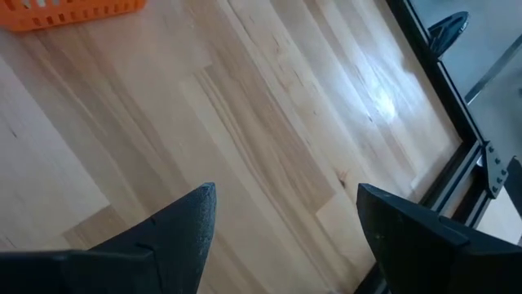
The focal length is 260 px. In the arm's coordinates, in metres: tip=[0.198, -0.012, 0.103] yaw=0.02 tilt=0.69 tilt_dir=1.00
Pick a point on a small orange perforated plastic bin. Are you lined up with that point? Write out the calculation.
Small orange perforated plastic bin: pixel (26, 15)
Going straight down, the gripper lands at: (216, 196)
Offset right in the picture ≈ -0.128 m
Offset up in the picture ≈ 0.106 m
Picture right, in the arm's axes = (cos(yaw), sin(yaw)) = (cos(0.02), sin(0.02)) = (1.000, 0.020)
Picture up, in the arm's axes = (-sin(yaw), cos(yaw)) = (-0.020, 1.000)
Move = offset right * picture right + offset up * picture up = -0.128 * (1.000, 0.020) + 0.106 * (-0.020, 1.000) = (-0.130, 0.103) m
New position = tip + move = (0.198, -0.012) + (-0.130, 0.103) = (0.068, 0.091) m
Length of the move = sqrt((-0.130)^2 + 0.103^2) = 0.166 m
Lined up (within 0.02 m)? 0.166 >= 0.02, so no
